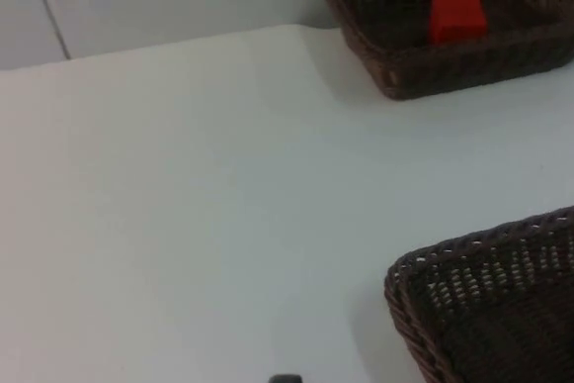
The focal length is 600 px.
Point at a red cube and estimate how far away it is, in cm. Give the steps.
Location: (457, 21)
Endpoints: (430, 22), (486, 22)
Size in the image = 486 - 430 = 56 px
Real size: about 5.8 cm
Depth = focal length * real size / size in the image = 600 * 5.8 / 56 = 62.1 cm
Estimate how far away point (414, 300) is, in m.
0.42
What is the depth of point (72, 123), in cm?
63.9
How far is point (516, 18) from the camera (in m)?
0.72
